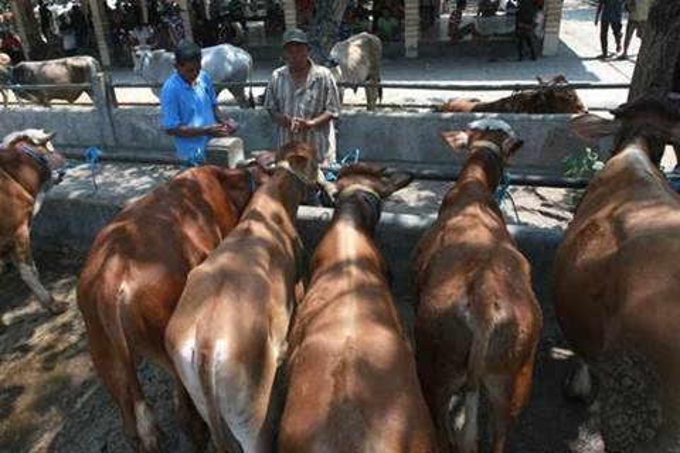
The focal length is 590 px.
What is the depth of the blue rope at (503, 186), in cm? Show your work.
Edge pixels: (507, 171), (500, 206)
Actual span: about 28.2 cm
Span in pixels = sqrt((507 - 500)^2 + (206 - 171)^2) = 36 px
Distance = focal length * actual span / span in pixels = 590 * 28.2 / 36 = 462.2 cm
